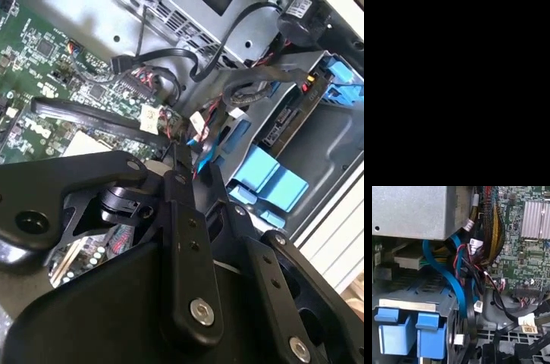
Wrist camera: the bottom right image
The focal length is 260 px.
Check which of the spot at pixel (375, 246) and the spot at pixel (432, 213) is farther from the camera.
the spot at pixel (375, 246)
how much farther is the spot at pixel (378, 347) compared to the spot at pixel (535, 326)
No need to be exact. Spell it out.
thirty-four millimetres
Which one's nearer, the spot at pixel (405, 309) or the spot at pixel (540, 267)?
the spot at pixel (405, 309)
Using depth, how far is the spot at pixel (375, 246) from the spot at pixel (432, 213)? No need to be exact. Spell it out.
sixty-five millimetres
